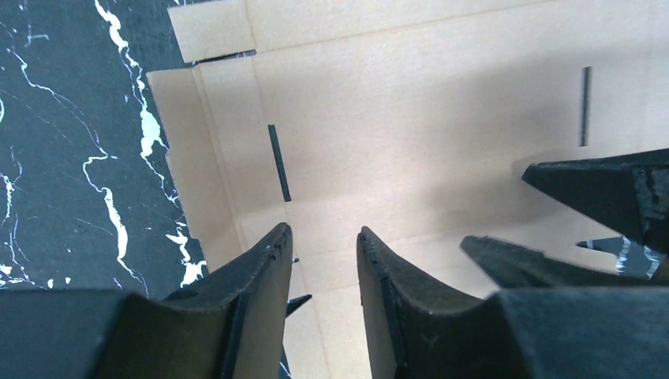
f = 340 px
[request] gap between jaw tips and the cardboard at pixel x=416, y=95?
[reply] 11.0 cm.
